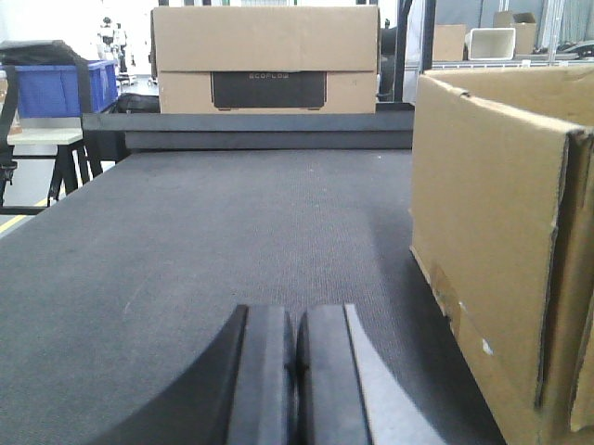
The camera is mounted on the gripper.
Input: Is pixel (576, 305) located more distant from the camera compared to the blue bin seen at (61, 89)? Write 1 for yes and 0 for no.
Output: 0
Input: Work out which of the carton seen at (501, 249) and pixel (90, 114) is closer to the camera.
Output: The carton seen at (501, 249)
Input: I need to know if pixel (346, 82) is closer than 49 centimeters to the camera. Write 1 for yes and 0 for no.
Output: 0
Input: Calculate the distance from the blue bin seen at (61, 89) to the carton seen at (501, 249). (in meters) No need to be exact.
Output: 1.34 meters
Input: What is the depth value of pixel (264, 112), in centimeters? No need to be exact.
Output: 97 centimeters
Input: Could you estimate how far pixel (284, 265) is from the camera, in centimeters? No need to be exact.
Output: 49 centimeters
